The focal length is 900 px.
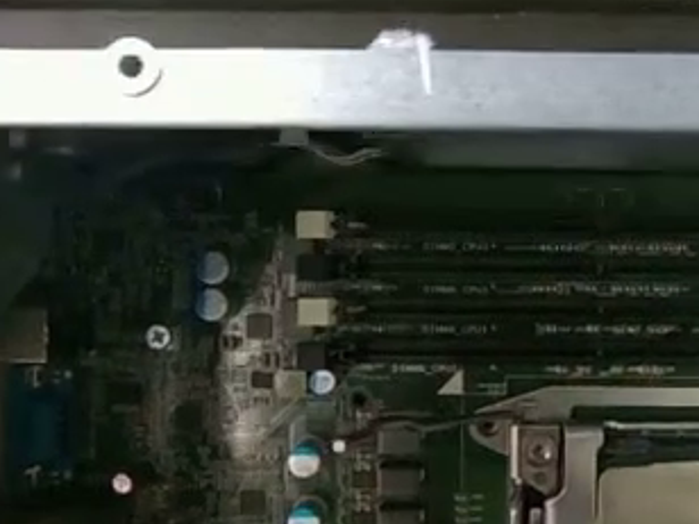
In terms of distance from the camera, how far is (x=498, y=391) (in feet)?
0.729

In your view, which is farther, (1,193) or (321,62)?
(1,193)

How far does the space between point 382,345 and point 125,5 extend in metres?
0.155

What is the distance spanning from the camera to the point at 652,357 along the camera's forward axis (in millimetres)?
216

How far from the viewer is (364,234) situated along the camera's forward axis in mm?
223

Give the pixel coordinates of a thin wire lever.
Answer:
(418,423)

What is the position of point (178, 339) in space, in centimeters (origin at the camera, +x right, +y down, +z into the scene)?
(-4.2, 1.9, 23.3)

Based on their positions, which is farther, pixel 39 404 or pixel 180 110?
pixel 39 404

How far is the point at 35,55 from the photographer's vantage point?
0.080 metres

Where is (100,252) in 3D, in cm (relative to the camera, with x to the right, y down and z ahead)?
(-6.1, -0.2, 23.5)

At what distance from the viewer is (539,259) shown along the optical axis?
0.219 meters

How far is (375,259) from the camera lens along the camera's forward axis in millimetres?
223

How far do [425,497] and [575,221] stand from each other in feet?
0.257

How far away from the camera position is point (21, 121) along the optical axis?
8.1cm

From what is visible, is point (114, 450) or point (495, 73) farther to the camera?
point (114, 450)

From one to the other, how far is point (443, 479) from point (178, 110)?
165 mm

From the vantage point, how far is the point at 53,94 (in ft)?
0.263
